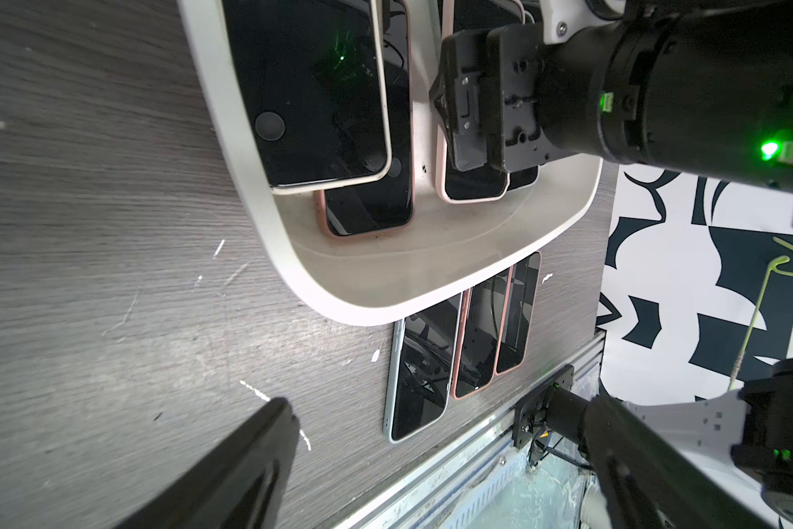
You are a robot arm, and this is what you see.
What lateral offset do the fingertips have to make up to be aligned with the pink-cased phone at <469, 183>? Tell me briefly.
My estimate is 30 millimeters right.

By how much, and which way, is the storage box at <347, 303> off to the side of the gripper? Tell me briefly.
Looks like 37 millimeters left.

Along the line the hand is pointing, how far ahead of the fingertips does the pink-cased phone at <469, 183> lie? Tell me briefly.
About 197 millimeters.

